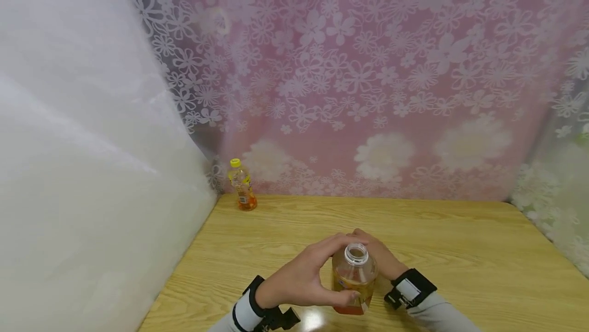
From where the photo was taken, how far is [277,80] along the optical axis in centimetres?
58.6

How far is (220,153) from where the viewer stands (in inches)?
29.98

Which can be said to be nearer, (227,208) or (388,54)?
(388,54)

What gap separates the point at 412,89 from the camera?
555 mm

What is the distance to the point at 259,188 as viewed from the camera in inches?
33.19

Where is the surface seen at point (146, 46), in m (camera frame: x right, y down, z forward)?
(-0.316, -0.290, 0.484)

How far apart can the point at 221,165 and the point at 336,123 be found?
0.431m

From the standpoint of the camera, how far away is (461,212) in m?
0.703

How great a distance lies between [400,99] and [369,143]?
156 millimetres

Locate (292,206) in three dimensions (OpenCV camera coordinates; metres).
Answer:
(0.008, 0.161, 0.789)

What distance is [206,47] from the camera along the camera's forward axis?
0.530 m

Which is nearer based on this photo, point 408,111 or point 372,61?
point 372,61

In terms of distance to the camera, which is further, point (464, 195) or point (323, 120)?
point (464, 195)

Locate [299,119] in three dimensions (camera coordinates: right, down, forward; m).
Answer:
(0.026, -0.148, 0.633)

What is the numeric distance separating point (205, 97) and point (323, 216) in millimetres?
539

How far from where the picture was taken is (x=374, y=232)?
666 mm

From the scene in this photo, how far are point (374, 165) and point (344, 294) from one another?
1.635ft

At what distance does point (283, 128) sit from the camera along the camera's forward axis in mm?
665

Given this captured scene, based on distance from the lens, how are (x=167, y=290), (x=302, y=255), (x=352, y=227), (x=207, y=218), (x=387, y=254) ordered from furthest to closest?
(x=207, y=218)
(x=352, y=227)
(x=167, y=290)
(x=387, y=254)
(x=302, y=255)

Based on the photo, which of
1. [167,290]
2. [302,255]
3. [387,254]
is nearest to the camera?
[302,255]

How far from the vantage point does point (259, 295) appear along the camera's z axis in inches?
12.89

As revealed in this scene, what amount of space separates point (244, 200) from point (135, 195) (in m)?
0.349

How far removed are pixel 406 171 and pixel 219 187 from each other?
26.38 inches
